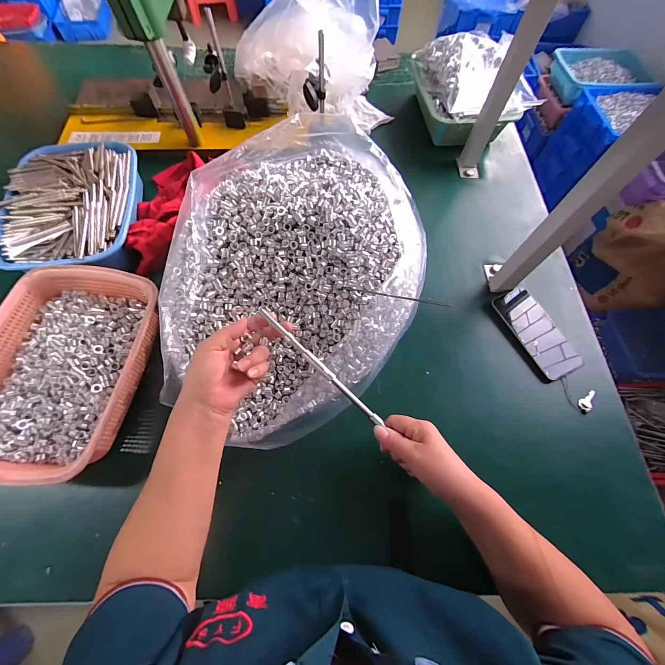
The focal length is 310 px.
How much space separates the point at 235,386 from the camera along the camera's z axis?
373mm

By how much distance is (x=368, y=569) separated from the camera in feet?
1.07

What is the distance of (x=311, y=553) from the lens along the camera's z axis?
39.3 cm

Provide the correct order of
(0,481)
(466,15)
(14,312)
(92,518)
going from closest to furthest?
(0,481) → (92,518) → (14,312) → (466,15)

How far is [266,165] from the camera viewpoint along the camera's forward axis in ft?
1.73

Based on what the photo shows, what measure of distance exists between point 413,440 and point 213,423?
0.24 m

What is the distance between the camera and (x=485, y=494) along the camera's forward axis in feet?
1.13

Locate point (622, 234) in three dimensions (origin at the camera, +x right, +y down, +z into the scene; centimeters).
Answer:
(96.4, -32.6, 101.3)

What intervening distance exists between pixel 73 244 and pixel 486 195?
773mm

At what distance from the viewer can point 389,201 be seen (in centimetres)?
51.3

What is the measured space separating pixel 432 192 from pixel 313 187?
32.3 centimetres

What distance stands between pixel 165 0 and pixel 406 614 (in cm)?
86.8

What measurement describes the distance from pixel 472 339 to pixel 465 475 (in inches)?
9.41

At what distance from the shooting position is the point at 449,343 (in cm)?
50.7

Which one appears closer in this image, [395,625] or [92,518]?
[395,625]

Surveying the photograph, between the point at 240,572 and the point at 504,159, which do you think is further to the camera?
the point at 504,159

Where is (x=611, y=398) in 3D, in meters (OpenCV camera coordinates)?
(0.426, 0.101, 0.466)

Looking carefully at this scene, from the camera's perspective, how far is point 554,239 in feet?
1.34

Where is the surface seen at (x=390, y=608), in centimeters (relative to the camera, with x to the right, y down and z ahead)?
(5.1, 24.1, 26.6)

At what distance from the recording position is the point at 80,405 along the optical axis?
1.383 ft

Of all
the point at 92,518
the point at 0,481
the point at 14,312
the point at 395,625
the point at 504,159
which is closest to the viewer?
the point at 395,625

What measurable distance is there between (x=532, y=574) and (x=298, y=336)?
390 millimetres

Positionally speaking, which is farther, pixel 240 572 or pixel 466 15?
pixel 466 15
